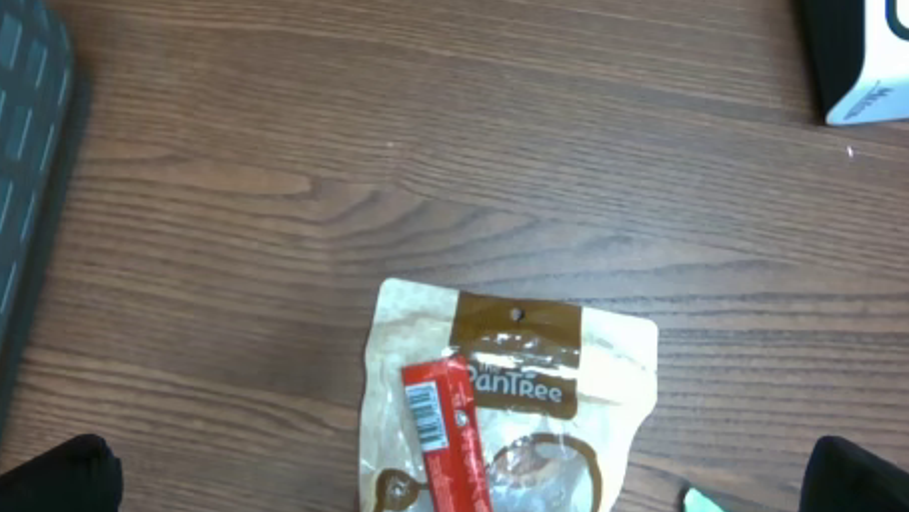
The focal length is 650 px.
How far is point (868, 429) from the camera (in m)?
0.356
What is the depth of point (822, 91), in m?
0.382
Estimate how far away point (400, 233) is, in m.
0.371
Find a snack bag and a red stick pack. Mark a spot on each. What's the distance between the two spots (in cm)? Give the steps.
Snack bag: pixel (562, 359), depth ≈ 34.1 cm
Red stick pack: pixel (438, 383), depth ≈ 32.5 cm
Difference across the image ≈ 6.5 cm
Depth difference = 34.1 - 32.5 = 1.6 cm
Total distance = sqrt(difference across the image^2 + depth difference^2) = sqrt(6.5^2 + 1.6^2) = 6.7 cm
